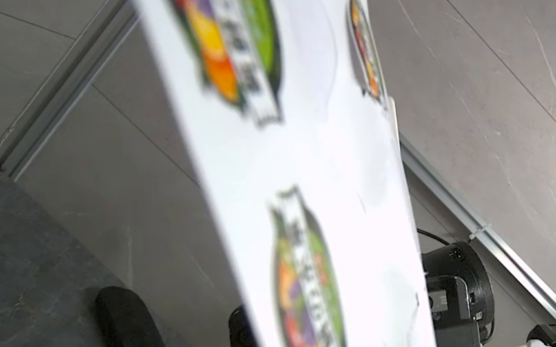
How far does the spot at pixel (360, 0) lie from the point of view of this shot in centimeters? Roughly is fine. 12cm
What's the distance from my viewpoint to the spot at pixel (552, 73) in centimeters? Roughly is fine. 66cm
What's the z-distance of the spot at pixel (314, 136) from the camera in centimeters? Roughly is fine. 7cm
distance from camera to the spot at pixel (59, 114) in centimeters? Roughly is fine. 88cm
